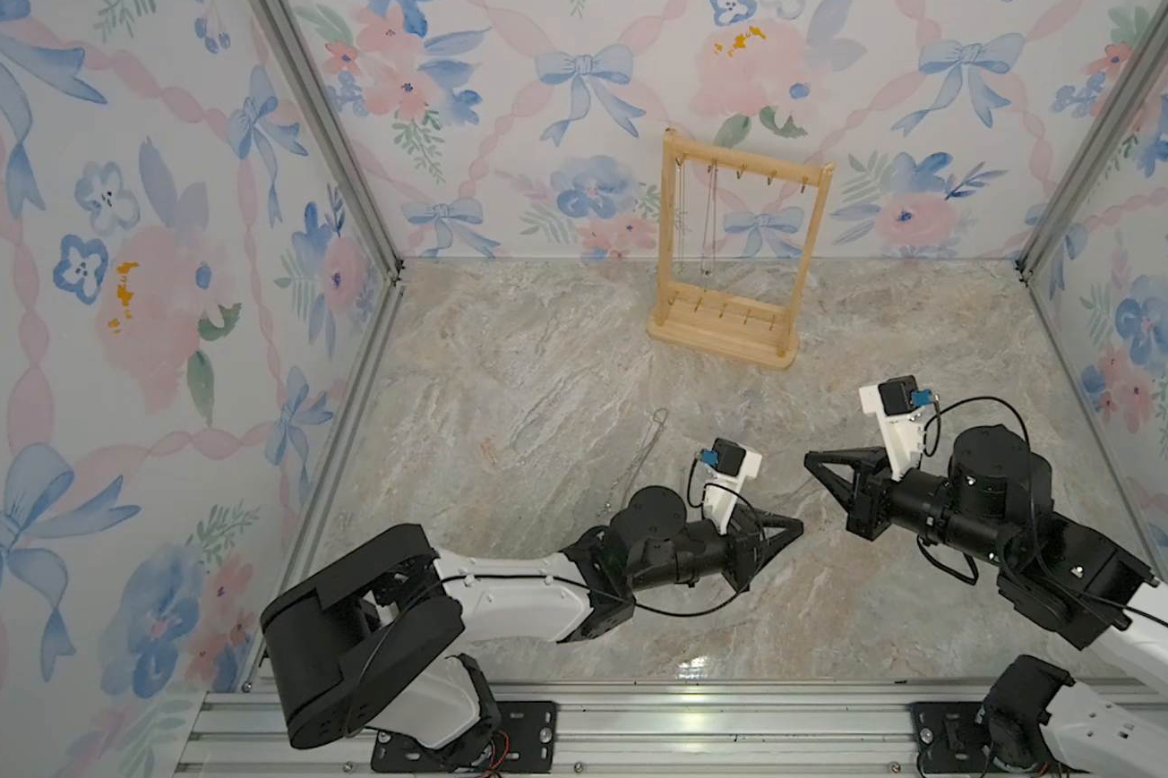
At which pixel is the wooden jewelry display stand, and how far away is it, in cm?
(698, 320), 110.7 cm
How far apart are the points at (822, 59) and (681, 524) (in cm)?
69.6
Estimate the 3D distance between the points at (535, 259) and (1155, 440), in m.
1.026
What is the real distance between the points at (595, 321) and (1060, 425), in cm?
75.4
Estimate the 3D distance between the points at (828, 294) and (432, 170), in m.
0.714
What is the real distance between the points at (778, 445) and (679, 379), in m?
0.189
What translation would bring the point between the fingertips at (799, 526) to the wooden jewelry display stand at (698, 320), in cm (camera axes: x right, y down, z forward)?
-10.0, -23.9, 35.4
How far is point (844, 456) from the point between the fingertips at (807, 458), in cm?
5.3
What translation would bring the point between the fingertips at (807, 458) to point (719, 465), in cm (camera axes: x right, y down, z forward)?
-9.3, 0.6, -0.7
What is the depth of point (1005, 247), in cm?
125.9
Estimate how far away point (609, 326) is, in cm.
114.4
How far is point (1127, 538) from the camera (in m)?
0.922
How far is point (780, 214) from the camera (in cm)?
118.3
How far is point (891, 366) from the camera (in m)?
1.092
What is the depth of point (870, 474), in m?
0.609
